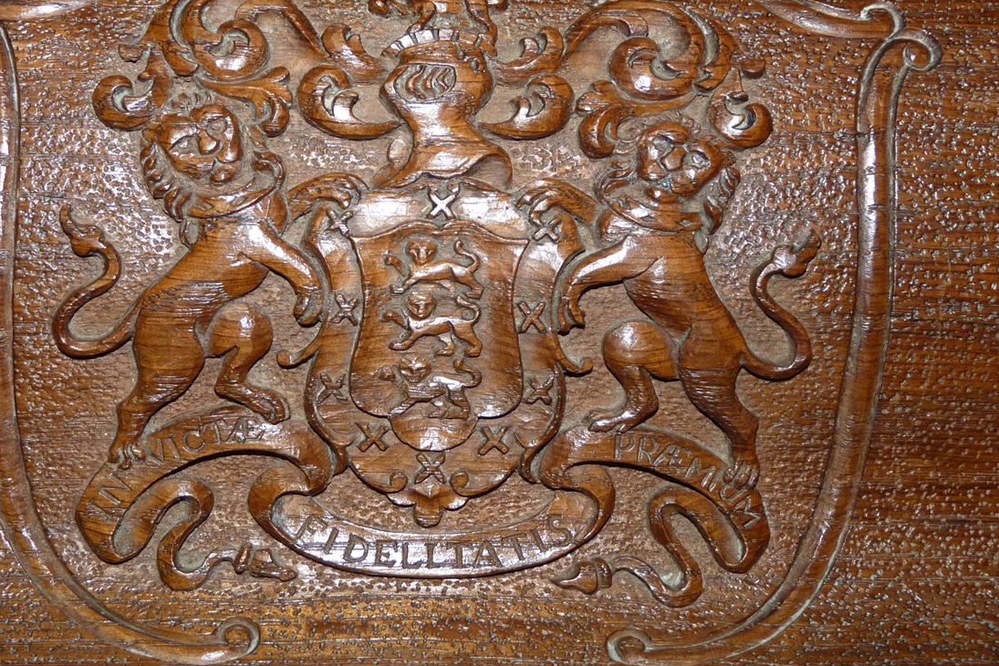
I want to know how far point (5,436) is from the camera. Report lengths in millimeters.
Somewhere near 494 mm.
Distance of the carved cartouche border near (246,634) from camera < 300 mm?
nope
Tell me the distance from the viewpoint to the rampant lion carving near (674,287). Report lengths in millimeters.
Somewhere near 492 mm.
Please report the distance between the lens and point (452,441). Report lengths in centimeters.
49.4 cm or so.
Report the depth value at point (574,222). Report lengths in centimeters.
The camera is 49.5 cm from point (574,222).
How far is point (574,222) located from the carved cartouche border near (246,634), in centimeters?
Just about 17.4 cm.
